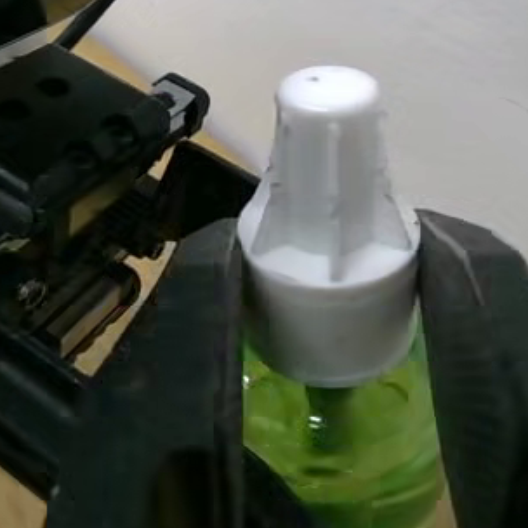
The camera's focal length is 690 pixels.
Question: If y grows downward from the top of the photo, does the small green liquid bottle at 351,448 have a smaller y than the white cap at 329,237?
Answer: no

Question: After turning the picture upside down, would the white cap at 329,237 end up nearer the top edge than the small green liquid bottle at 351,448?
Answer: no

